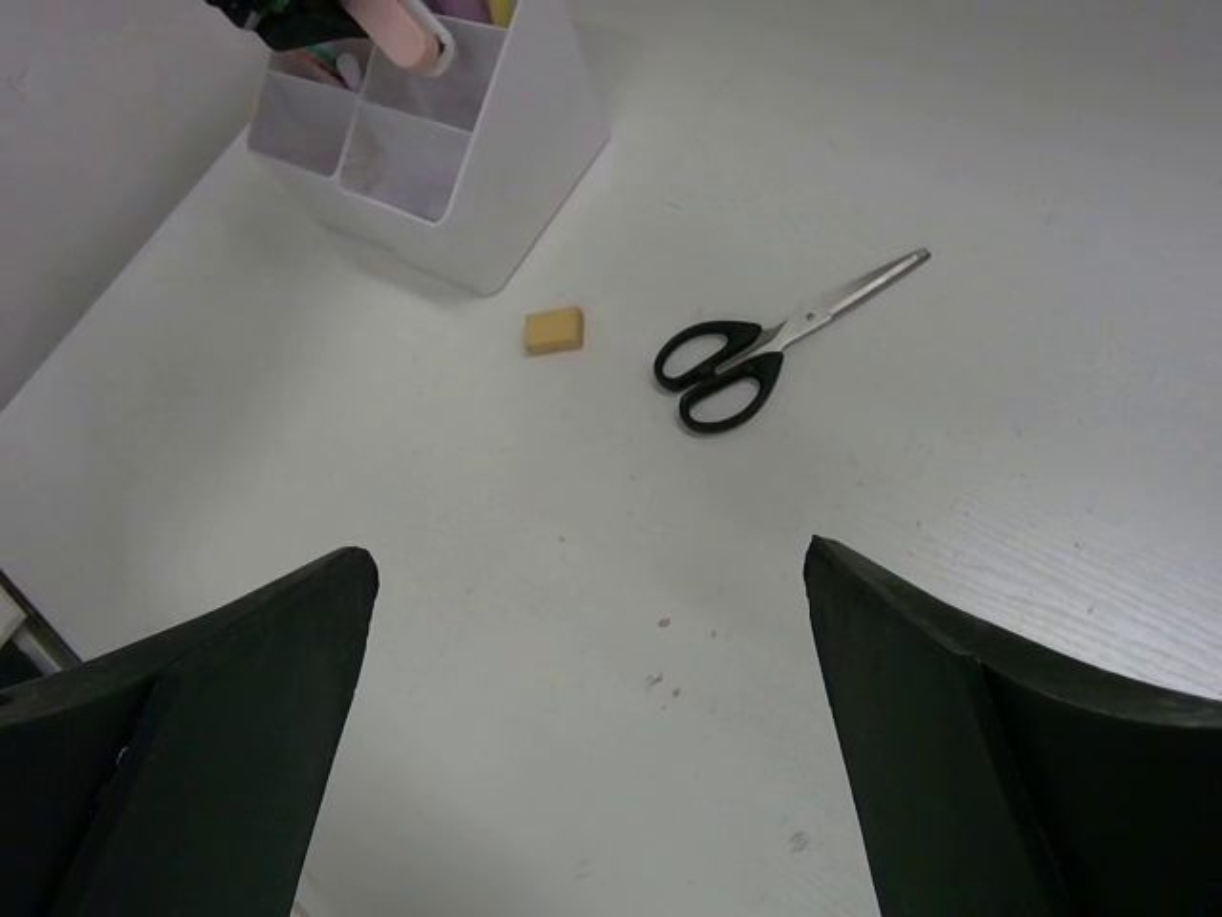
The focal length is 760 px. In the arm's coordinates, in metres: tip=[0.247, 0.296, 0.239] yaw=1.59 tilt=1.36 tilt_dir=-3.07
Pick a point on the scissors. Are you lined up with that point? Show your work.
Scissors: pixel (753, 354)
Where the gripper would land if lowered vertically: (744, 721)
Gap right in the picture ≈ 0.024 m
Gap up in the picture ≈ 0.184 m
Picture right, in the arm's axes = (cos(yaw), sin(yaw)) = (cos(1.59), sin(1.59)) = (-0.019, 1.000)
Picture up, in the arm's axes = (-sin(yaw), cos(yaw)) = (-1.000, -0.019)
Move = gap right · picture right + gap up · picture up = 0.024 · (-0.019, 1.000) + 0.184 · (-1.000, -0.019) = (-0.184, 0.021) m
New position = tip + move = (0.247, 0.296) + (-0.184, 0.021) = (0.063, 0.317) m
Length of the move = √((-0.184)² + 0.021²) = 0.185 m
Lined up (within 0.02 m)? 0.185 ≥ 0.02, so no
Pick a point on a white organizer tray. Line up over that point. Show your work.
White organizer tray: pixel (451, 167)
Where the gripper would land if lowered vertically: (744, 721)
Gap right in the picture ≈ -0.131 m
Gap up in the picture ≈ 0.306 m
Picture right, in the arm's axes = (cos(yaw), sin(yaw)) = (cos(1.59), sin(1.59)) = (-0.019, 1.000)
Picture up, in the arm's axes = (-sin(yaw), cos(yaw)) = (-1.000, -0.019)
Move = gap right · picture right + gap up · picture up = -0.131 · (-0.019, 1.000) + 0.306 · (-1.000, -0.019) = (-0.304, -0.137) m
New position = tip + move = (0.247, 0.296) + (-0.304, -0.137) = (-0.057, 0.159) m
Length of the move = √((-0.304)² + (-0.137)²) = 0.333 m
Lined up before moving (within 0.02 m)? 0.333 ≥ 0.02, so no
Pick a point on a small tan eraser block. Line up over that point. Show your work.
Small tan eraser block: pixel (554, 333)
Where the gripper would land if lowered vertically: (744, 721)
Gap right in the picture ≈ -0.085 m
Gap up in the picture ≈ 0.214 m
Picture right, in the arm's axes = (cos(yaw), sin(yaw)) = (cos(1.59), sin(1.59)) = (-0.019, 1.000)
Picture up, in the arm's axes = (-sin(yaw), cos(yaw)) = (-1.000, -0.019)
Move = gap right · picture right + gap up · picture up = -0.085 · (-0.019, 1.000) + 0.214 · (-1.000, -0.019) = (-0.212, -0.089) m
New position = tip + move = (0.247, 0.296) + (-0.212, -0.089) = (0.035, 0.207) m
Length of the move = √((-0.212)² + (-0.089)²) = 0.230 m
Lined up before moving (within 0.02 m)? 0.230 ≥ 0.02, so no
